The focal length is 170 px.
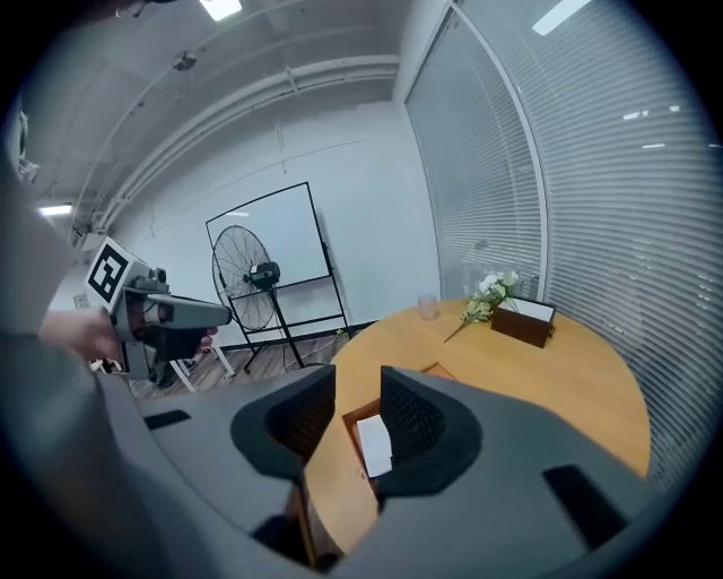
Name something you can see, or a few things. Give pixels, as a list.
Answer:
- package (374, 444)

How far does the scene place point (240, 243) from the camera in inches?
44.89

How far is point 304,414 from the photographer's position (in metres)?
0.069

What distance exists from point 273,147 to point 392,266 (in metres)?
2.060

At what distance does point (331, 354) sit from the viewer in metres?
1.873

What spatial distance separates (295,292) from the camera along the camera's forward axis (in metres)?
2.012

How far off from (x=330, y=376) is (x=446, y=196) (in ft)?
5.270

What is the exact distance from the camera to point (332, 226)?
6.168 ft

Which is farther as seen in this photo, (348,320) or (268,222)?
(348,320)

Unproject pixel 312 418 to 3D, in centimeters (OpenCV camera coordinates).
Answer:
(-2.5, 7.0, 7.4)

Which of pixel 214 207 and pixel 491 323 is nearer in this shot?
pixel 491 323

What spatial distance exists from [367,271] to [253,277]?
1238mm

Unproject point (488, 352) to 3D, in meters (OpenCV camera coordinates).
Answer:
(0.416, 0.219, 0.459)

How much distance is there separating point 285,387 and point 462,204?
1439mm

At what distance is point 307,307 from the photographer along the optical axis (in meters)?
2.068

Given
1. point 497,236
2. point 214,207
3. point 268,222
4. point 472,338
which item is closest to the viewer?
point 472,338

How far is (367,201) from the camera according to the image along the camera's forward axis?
1805mm

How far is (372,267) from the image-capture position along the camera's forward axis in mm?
1990
